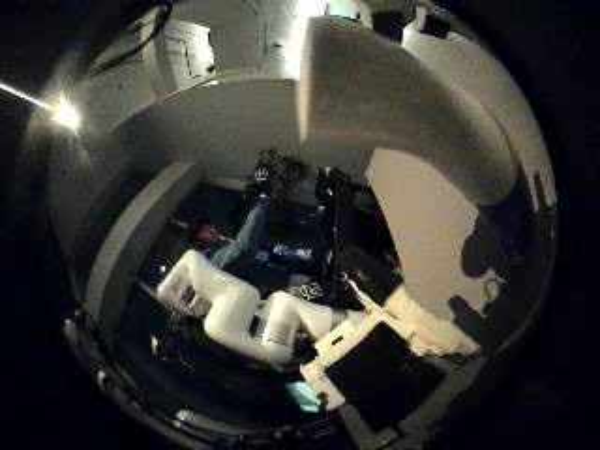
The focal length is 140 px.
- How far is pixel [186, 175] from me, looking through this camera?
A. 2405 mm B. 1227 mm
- A
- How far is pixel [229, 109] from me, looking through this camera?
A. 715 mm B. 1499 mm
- B
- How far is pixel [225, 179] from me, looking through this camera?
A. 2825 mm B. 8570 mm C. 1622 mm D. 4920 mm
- A
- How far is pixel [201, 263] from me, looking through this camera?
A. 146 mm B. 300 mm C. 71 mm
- B
